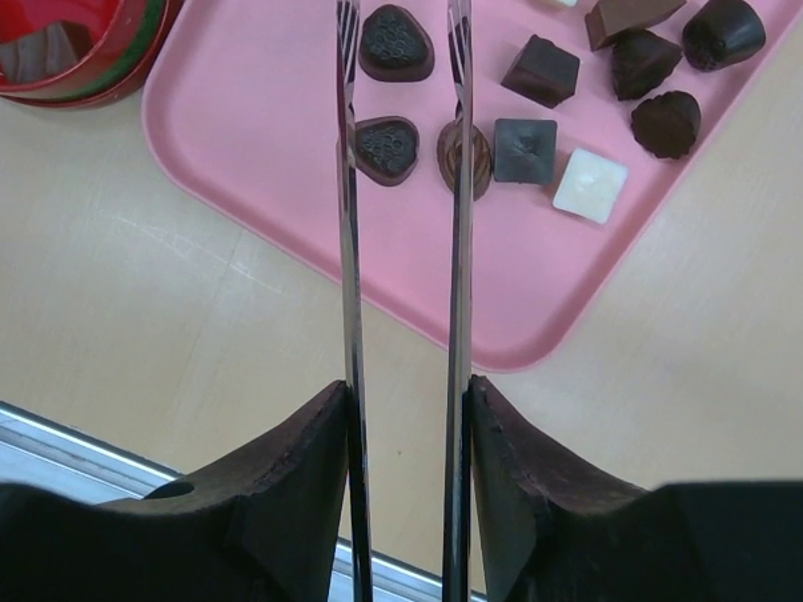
What lateral offset do the fingertips have to make up to be aligned with the cream-white square @ <593, 180>? Report lengths in centimeters. A rough figure will do. From here, 8 cm right.
What lateral offset do the fingertips have to make up to be aligned with the pink tray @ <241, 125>? Report lengths in centimeters. A rough figure will do. From here, 8 cm left.
What lateral offset do the fingertips have to make up to be aligned with the dark square @ <525, 143>? Report lengths in centimeters. A rough figure will do. From here, 5 cm right.
How much more forward travel do the fingers need to be level with the dark chocolate @ <394, 53>? Report lengths in centimeters. A rough figure will do. Approx. 14 cm.
how far ahead along the gripper direction is the dark square @ <525, 143>
Report lengths in centimeters. A rough figure will do. 12 cm forward.
What's the depth of the pink tray in this frame? Report lengths in centimeters. A rough figure will do. Somewhere near 23 cm.
